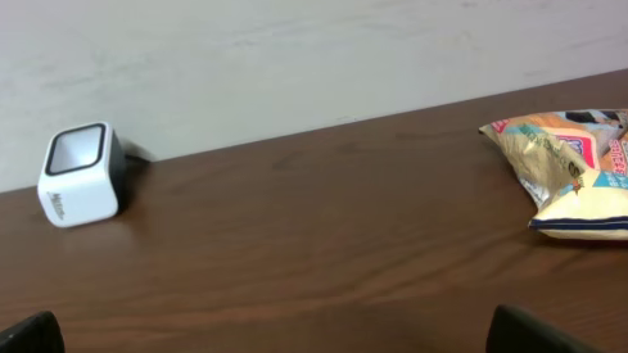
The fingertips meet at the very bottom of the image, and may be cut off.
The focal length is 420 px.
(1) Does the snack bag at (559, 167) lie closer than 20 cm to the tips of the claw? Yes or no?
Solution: no
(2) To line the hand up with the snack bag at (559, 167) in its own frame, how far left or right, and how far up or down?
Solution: 24.0 cm right; 4.9 cm down
